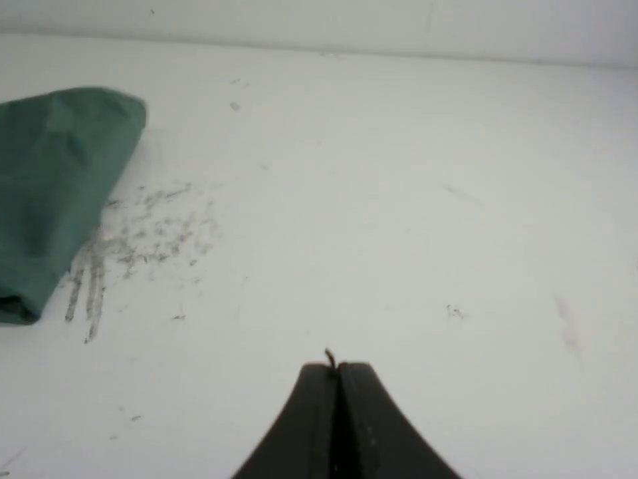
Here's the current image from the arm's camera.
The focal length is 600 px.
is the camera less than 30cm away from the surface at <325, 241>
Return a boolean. False
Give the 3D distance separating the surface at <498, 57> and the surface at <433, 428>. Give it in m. 0.615
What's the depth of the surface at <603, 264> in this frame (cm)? 43.8
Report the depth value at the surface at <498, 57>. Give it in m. 0.794
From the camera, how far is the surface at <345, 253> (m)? 0.433
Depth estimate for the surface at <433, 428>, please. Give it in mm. 308
